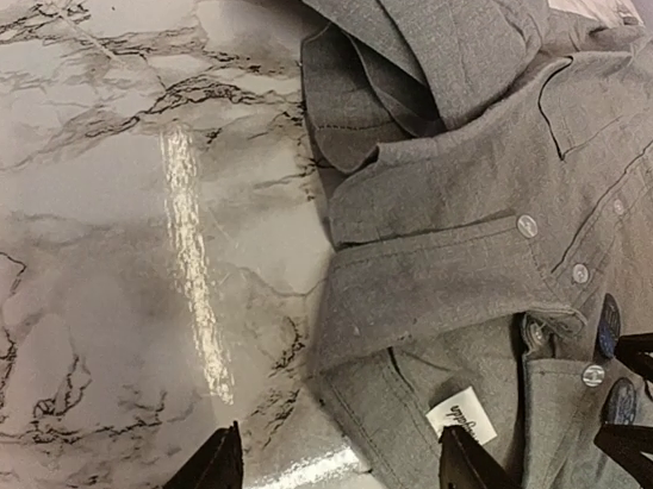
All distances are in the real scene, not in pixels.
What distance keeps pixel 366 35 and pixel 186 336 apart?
0.123 metres

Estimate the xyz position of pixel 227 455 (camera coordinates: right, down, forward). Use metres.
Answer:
(-0.023, 0.049, 0.083)

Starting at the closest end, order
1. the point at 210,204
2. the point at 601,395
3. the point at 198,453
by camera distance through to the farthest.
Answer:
1. the point at 198,453
2. the point at 210,204
3. the point at 601,395

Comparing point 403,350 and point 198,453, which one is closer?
point 198,453

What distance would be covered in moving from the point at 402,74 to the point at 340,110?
30 millimetres

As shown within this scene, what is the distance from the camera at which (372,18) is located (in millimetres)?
128

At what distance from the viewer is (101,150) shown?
0.412ft

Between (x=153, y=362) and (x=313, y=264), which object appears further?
(x=313, y=264)

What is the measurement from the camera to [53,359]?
108mm

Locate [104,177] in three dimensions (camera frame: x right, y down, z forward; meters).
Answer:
(-0.078, -0.023, 0.125)

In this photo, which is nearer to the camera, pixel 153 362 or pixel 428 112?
pixel 153 362

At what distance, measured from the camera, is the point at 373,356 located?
14.5cm

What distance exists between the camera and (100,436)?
0.109 m

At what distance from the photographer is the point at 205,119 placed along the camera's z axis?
0.142 meters

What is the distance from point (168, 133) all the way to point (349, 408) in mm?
119

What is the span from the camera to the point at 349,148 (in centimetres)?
15.5

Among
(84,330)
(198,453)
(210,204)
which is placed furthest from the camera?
(210,204)

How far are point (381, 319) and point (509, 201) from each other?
105mm

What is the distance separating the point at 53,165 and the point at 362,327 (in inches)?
4.82

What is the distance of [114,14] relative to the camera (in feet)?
0.438

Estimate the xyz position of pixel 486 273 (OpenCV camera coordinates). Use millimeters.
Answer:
(69, 12, 163)

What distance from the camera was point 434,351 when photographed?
15.8 cm

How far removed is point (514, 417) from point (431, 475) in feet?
0.160
